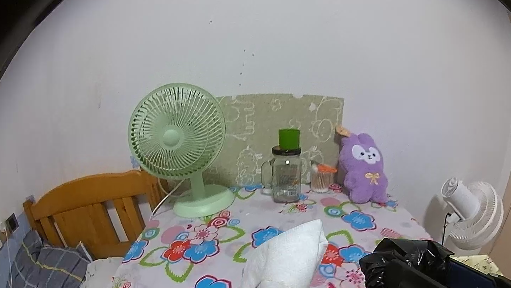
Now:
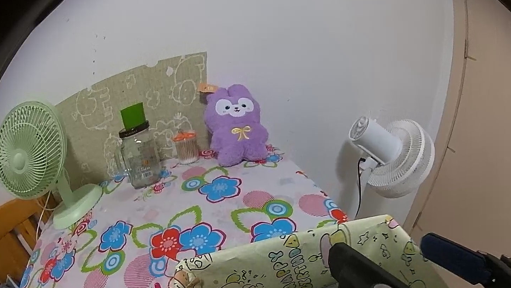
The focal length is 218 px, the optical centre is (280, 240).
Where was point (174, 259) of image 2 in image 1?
[341, 267]
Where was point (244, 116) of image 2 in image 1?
[374, 164]
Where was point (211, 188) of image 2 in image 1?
[352, 219]
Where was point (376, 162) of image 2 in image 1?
[459, 217]
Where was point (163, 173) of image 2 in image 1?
[300, 196]
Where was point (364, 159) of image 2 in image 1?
[450, 214]
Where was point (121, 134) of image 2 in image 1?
[276, 152]
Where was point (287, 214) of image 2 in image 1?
hidden
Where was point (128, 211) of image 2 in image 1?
[277, 220]
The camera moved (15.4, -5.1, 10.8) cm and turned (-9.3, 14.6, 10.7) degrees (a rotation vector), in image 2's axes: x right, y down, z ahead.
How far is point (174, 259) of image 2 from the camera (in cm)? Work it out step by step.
Same point in image 1: (341, 267)
Lens distortion: too large to triangulate
Depth ~ 27.1 cm
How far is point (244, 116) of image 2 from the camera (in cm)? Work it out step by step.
Same point in image 1: (374, 164)
Lens distortion: too large to triangulate
Depth ~ 42.9 cm
